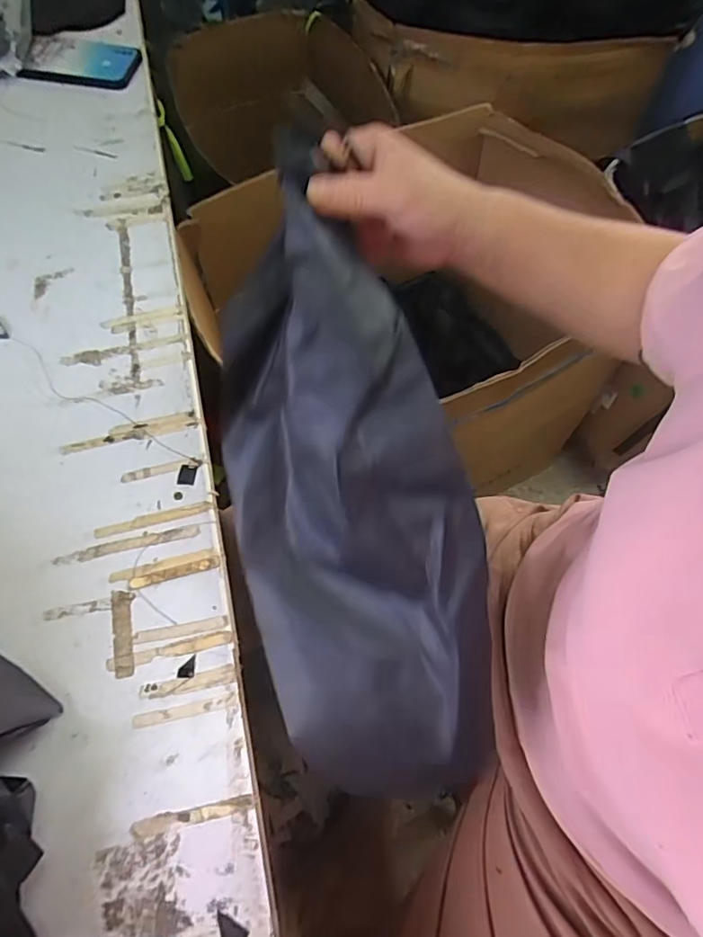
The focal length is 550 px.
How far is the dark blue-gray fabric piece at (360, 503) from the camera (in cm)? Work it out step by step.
Opposite edges: (284, 127), (449, 792)
Actual size ≈ 46.9 cm
Size in the image = √((449 - 284)² + (792 - 127)²) = 685 px
Depth = focal length × actual size / size in the image = 550 × 46.9 / 685 = 37.7 cm
